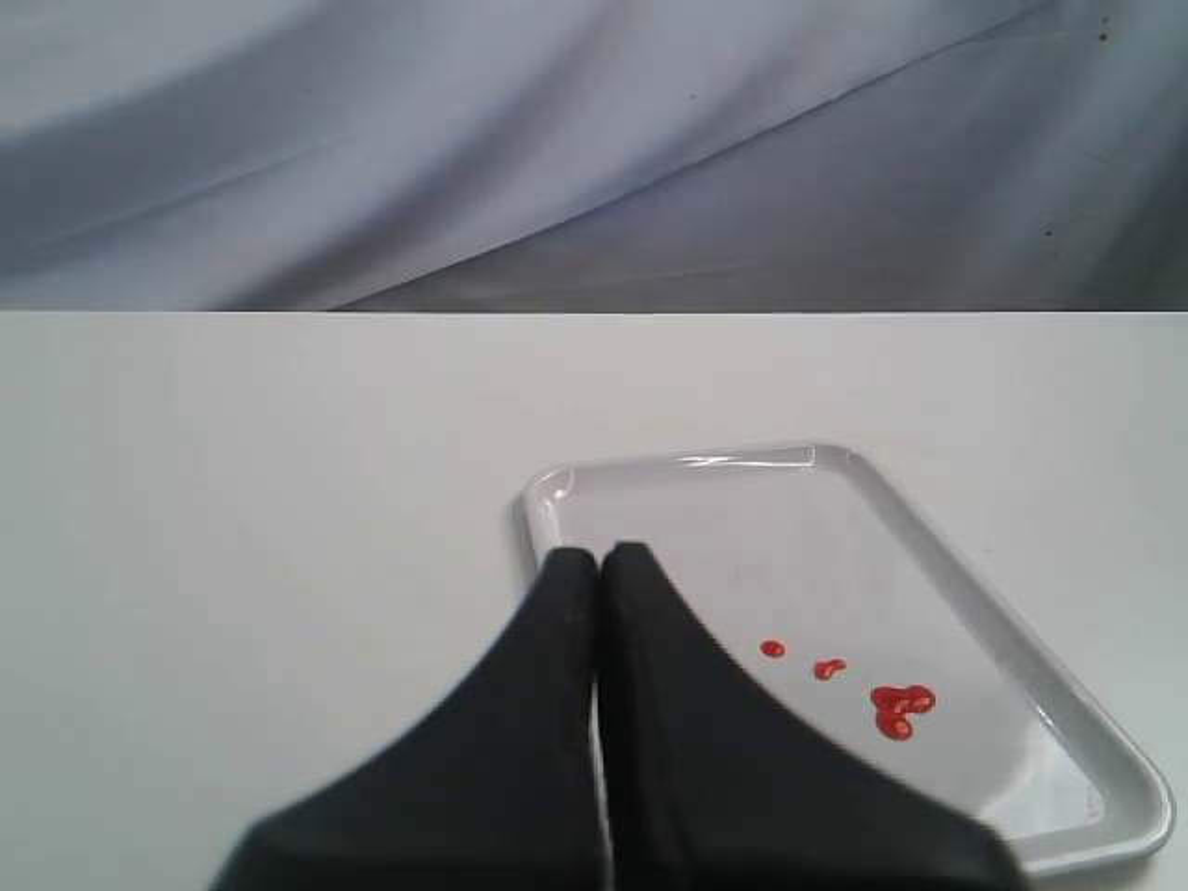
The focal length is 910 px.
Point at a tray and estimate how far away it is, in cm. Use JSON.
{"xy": [799, 555], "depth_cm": 42.8}
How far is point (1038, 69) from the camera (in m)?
1.132
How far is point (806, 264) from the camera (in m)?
1.208
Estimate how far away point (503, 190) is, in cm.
108.0
